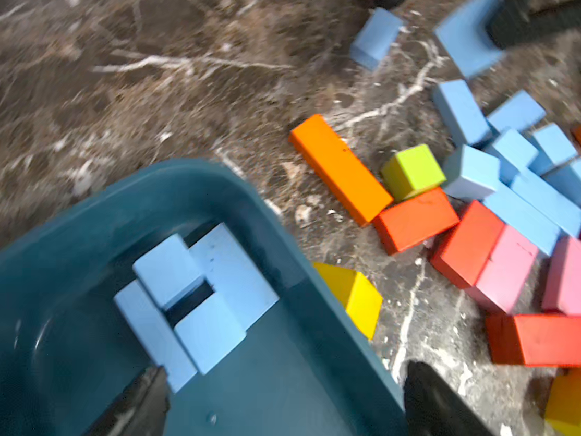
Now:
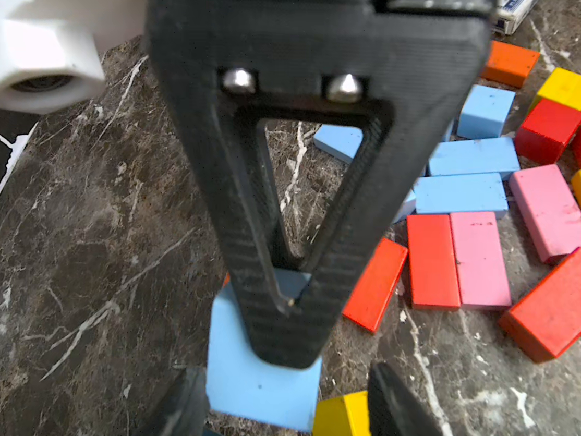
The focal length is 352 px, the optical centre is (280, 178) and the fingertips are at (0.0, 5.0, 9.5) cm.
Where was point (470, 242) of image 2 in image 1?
[508, 254]
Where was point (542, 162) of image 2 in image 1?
out of view
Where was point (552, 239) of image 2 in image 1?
[564, 298]
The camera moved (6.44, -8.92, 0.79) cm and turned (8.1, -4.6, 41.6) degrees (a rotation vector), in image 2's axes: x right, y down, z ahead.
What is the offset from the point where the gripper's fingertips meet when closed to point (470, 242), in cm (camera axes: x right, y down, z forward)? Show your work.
In image 1: (508, 254)
Lens distortion: small
Corrected for the turn = (508, 254) rotated by (-8.1, 4.6, -41.6) degrees = (560, 114)
Shift in y = 114 - 242 = -128 px
Pixels from centre = 114 - 178 = -64 px
Depth = (focal length × move down - pixels from centre × move ahead) / shift = (352 × (-8.92) - (-64) × 0.79) / (-128) = (-3139.84 - (-50.56)) / (-128) = -3089.28 / (-128) = 24.1 cm
Right of the camera ≈ 13.0 cm
Down from the camera ≈ 4.1 cm
From the fingertips = (right, down, depth) - fingertips = (13.0, 4.1, 24.1) - (0.0, 5.0, 9.5) = (13.0, -0.9, 14.6) cm
Between the fingers? no
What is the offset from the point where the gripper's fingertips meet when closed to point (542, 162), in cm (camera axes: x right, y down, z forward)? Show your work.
In image 1: out of view, so can't triangulate
Depth ≈ 26.1 cm
Right of the camera = (x - centre x) × depth / focal length = (542 - 280) × 26.1 / 352 = 19.4 cm
Down from the camera = (y - centre y) × depth / focal length = (162 - 178) × 26.1 / 352 = -1.2 cm
From the fingertips = (right, down, depth) - fingertips = (19.4, -1.2, 26.1) - (0.0, 5.0, 9.5) = (19.4, -6.2, 16.6) cm
Between the fingers? no
